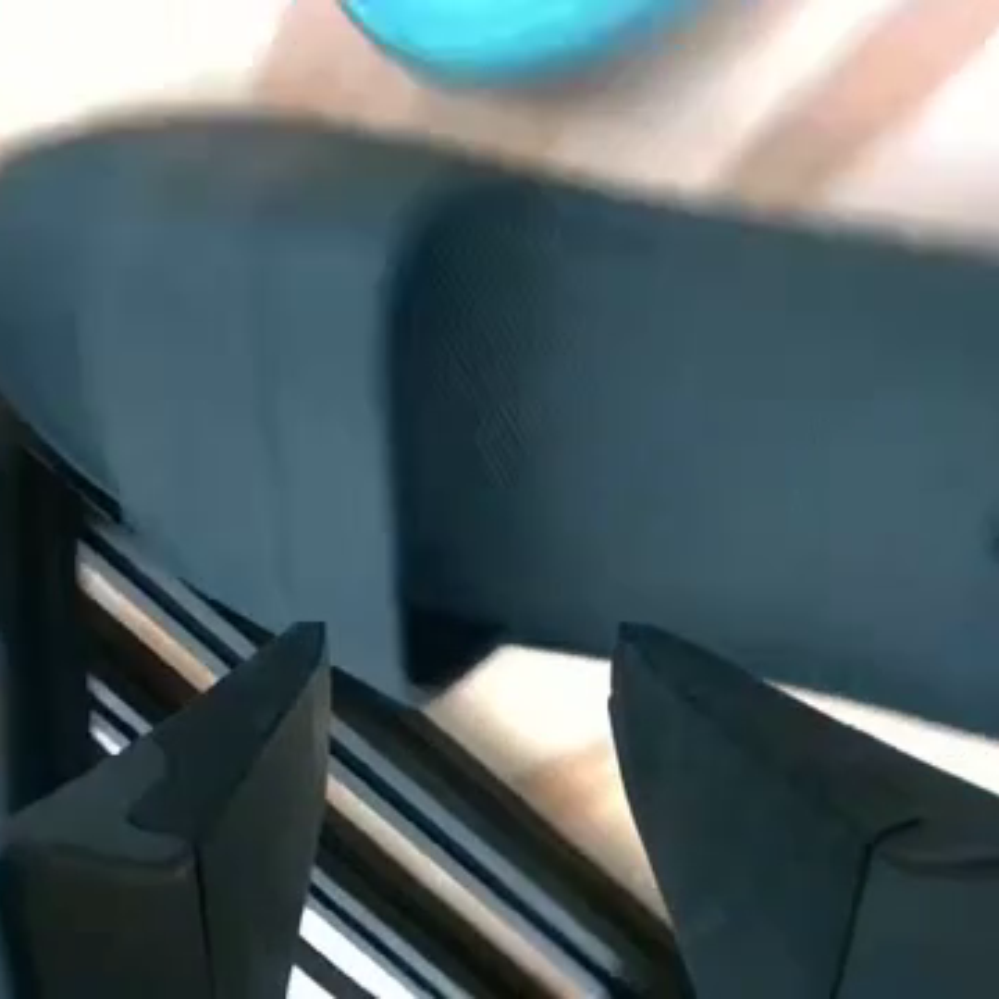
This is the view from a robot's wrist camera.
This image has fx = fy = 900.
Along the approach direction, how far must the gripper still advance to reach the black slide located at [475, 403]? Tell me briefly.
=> Estimated 0.050m.
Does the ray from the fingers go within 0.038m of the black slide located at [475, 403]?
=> Yes.
